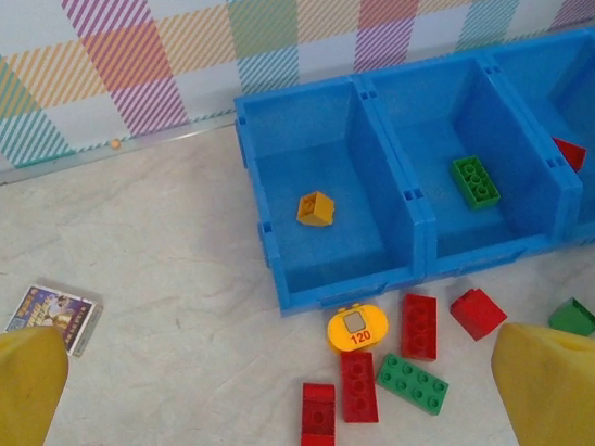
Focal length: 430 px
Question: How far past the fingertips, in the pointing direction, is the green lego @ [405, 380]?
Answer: 226 millimetres

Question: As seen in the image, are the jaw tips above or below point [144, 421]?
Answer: above

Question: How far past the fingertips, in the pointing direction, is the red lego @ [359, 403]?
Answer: 211 millimetres

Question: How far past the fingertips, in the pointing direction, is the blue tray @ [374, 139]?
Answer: 380 millimetres

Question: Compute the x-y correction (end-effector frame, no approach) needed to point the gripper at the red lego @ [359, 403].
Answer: 82 millimetres to the right; 298 millimetres down

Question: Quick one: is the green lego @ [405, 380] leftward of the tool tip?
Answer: no

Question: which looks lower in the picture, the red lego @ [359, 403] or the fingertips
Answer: the red lego @ [359, 403]

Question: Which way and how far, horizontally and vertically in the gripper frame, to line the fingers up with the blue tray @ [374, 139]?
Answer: 110 millimetres to the right; 88 millimetres down

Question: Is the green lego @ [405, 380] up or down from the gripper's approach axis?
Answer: down

